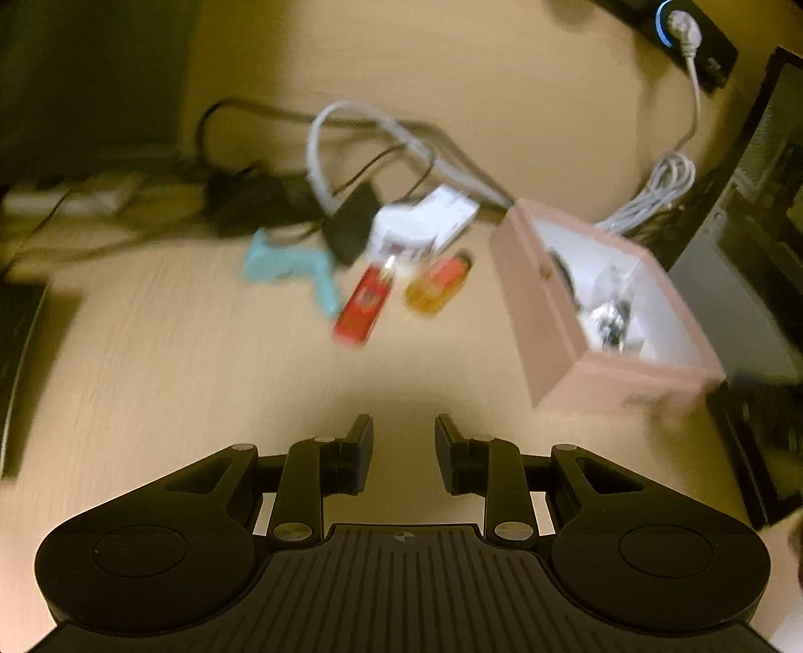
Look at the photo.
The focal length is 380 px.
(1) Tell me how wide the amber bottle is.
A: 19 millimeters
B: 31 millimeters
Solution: B
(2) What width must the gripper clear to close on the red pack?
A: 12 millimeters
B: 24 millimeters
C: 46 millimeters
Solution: B
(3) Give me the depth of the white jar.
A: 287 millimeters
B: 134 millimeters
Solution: A
